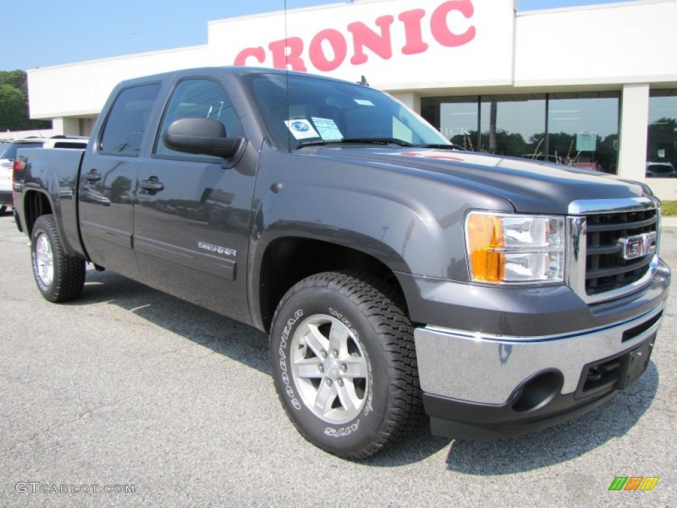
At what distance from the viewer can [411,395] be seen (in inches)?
88.9

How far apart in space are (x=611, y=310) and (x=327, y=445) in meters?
1.35

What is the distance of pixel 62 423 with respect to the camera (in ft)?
9.49

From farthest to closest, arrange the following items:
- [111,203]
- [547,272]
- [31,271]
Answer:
[31,271]
[111,203]
[547,272]

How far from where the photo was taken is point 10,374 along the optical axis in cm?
352

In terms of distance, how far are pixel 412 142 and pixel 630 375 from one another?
6.13 ft

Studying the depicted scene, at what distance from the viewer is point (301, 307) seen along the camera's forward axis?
2.57 m

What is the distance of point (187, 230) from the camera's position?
3.23 metres

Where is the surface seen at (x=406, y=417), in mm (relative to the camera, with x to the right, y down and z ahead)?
(276, 666, 2266)

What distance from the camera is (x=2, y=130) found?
7238cm

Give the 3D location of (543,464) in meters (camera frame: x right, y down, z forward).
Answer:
(0.93, 0.95, 2.52)

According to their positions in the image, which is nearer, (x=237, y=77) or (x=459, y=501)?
(x=459, y=501)

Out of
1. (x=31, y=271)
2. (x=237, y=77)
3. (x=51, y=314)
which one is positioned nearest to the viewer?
(x=237, y=77)

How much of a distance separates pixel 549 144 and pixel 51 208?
1372cm

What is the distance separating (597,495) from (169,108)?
3.26m

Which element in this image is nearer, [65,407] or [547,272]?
[547,272]

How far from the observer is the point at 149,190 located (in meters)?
3.54

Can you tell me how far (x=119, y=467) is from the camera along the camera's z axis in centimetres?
250

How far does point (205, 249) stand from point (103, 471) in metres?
1.23

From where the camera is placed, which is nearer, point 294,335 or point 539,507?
point 539,507

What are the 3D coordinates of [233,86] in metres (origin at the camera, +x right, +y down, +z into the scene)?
(-0.61, -0.96, 3.20)

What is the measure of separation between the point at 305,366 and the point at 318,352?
121 mm

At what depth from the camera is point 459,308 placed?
2033mm
